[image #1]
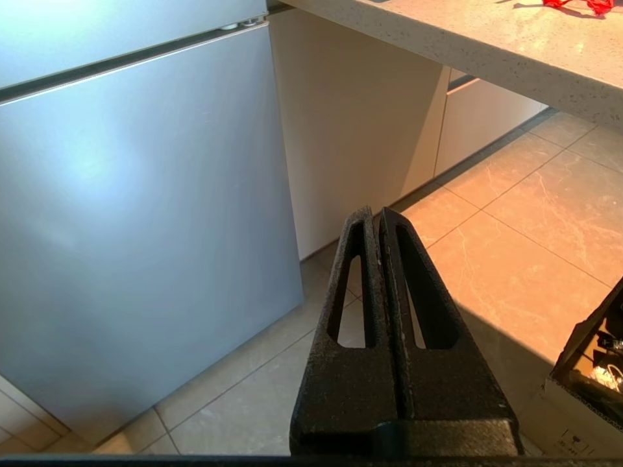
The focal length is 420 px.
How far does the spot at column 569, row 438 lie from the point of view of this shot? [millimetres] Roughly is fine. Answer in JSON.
{"value_mm": 790}
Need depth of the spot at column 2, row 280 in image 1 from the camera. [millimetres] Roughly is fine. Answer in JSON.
{"value_mm": 646}
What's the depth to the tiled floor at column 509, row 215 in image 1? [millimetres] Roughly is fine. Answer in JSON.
{"value_mm": 1414}
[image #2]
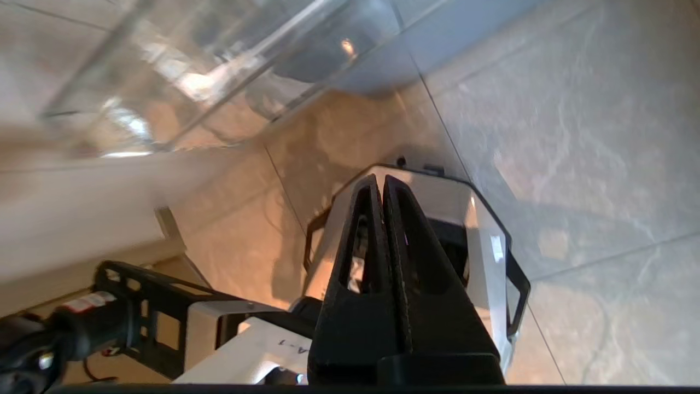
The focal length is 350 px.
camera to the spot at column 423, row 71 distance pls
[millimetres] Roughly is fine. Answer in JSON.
{"value_mm": 917}
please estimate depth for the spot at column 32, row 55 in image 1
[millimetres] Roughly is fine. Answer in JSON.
{"value_mm": 521}
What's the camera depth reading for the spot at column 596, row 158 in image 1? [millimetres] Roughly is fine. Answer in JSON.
{"value_mm": 1589}
